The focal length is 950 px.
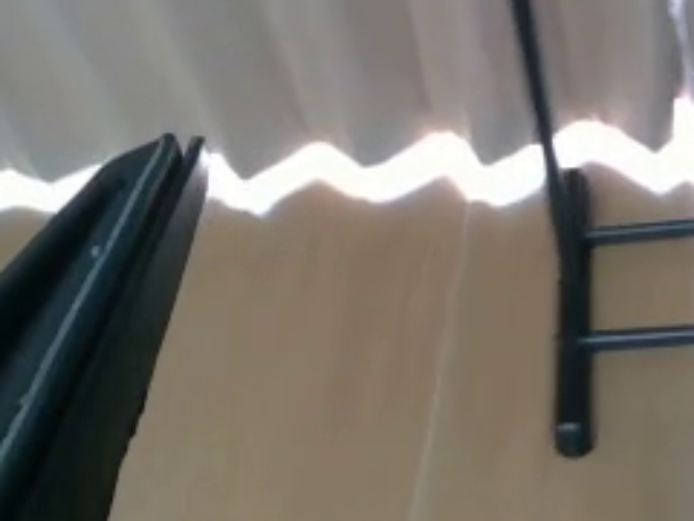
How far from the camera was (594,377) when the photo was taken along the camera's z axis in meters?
0.989

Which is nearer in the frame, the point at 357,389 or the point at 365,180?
the point at 357,389

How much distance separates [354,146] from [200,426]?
0.439m

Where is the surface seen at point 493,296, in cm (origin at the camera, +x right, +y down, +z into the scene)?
(17.4, 4.1, 111.6)

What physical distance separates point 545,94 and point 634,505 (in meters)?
0.398

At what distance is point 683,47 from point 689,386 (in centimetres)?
41.9

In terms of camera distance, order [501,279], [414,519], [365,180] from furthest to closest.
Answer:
[365,180]
[501,279]
[414,519]

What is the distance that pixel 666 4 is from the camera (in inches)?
41.74

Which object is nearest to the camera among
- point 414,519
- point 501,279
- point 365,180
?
point 414,519

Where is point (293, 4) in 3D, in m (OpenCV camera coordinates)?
(-0.066, -0.328, 1.212)

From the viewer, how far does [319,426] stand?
106.6 centimetres

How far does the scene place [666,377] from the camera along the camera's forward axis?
0.961 meters

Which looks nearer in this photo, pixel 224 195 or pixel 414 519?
pixel 414 519

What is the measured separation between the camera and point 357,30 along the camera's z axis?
1.201 meters

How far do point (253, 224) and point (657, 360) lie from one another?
603mm

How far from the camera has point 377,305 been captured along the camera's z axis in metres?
1.165

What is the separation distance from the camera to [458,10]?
43.83 inches

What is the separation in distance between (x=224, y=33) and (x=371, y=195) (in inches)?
11.36

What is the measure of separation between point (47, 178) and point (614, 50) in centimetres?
88.7

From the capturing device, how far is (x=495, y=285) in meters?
1.126

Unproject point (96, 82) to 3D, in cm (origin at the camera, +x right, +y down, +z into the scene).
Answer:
(-34.0, -24.9, 135.5)

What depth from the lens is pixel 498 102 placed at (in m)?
1.204

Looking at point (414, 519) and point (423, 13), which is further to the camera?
point (423, 13)
